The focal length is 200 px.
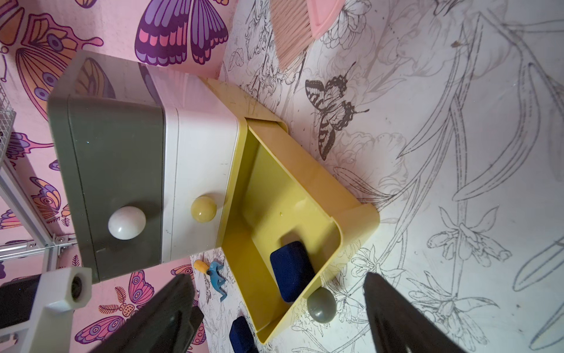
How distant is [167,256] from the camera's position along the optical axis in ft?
0.839

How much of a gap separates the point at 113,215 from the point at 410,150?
26.2 cm

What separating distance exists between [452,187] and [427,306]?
0.286 ft

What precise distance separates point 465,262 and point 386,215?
0.055 meters

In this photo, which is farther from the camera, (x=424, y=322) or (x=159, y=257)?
(x=159, y=257)

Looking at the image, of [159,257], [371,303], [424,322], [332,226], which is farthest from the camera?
[159,257]

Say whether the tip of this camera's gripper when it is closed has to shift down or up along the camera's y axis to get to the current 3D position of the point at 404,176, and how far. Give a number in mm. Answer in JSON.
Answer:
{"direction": "up", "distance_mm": 48}

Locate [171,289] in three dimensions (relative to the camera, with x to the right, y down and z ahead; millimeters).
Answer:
(-44, 46, 84)

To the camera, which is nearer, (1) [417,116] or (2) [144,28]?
(1) [417,116]

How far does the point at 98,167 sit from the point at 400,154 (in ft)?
0.816

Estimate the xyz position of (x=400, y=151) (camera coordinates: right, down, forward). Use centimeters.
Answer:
(10.0, -1.6, 16.0)

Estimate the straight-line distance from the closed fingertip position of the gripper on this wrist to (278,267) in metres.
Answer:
0.160

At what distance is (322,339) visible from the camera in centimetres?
23.9

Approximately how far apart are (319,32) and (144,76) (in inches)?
8.16

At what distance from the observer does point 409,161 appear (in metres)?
0.155

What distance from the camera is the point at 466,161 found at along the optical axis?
130mm

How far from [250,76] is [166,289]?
1.052 ft

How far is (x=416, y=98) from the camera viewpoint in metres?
0.149

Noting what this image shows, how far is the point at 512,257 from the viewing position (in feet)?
0.384

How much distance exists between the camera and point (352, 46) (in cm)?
18.7

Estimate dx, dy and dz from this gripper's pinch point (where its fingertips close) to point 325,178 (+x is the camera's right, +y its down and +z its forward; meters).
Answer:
(0.046, -0.046, 0.097)

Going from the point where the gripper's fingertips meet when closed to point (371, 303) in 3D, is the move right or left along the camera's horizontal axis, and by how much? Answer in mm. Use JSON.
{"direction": "right", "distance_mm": 42}

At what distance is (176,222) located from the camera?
0.770ft

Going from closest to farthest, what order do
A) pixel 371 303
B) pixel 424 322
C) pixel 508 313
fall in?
pixel 424 322 < pixel 371 303 < pixel 508 313

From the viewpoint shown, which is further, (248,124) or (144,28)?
(144,28)

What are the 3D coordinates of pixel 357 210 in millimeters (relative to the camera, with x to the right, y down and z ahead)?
(66, 28, 162)

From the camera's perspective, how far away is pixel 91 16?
0.328m
